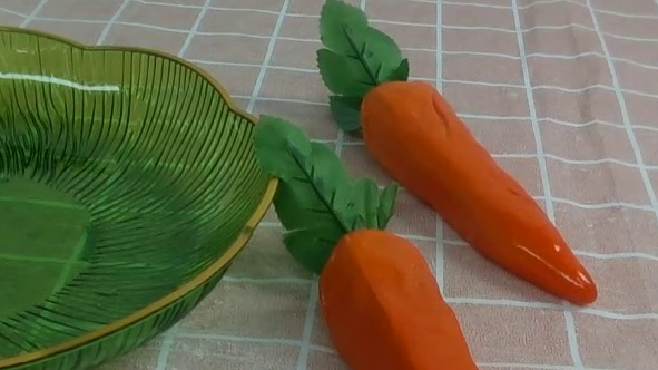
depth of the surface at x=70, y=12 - 24.1in
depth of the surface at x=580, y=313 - 15.3in
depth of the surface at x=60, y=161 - 18.0in
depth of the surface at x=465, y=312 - 15.1in
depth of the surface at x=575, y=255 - 16.6in
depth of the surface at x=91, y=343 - 12.3in
